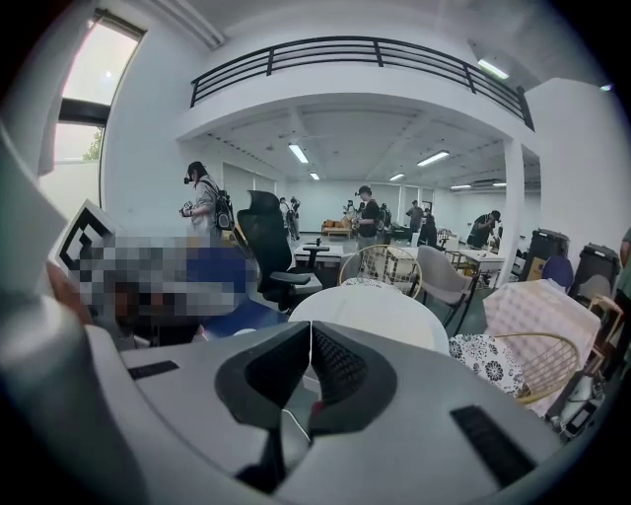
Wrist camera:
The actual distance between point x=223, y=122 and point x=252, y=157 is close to 255.8 centimetres.
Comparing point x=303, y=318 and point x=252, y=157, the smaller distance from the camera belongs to point x=303, y=318.
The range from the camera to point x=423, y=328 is 28.1 centimetres.
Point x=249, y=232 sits 95.2 centimetres from the camera.
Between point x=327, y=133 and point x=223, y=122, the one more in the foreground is point x=223, y=122.
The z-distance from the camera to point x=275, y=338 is 7.7 centimetres.
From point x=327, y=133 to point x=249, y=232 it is 291.8 centimetres.
